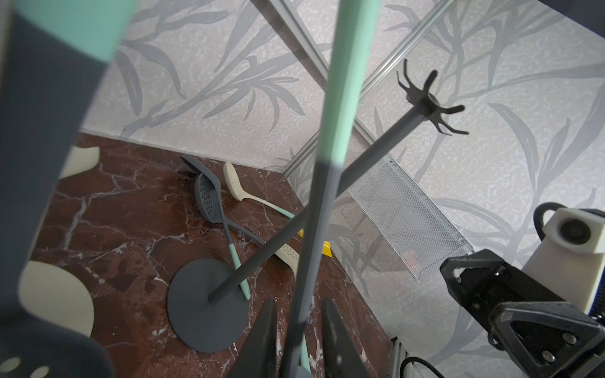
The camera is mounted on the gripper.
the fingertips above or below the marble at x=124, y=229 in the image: below
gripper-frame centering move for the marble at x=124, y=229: 26.9 centimetres left and 11.0 centimetres down
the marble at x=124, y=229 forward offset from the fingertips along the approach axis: 20.0 centimetres
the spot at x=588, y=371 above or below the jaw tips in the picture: below
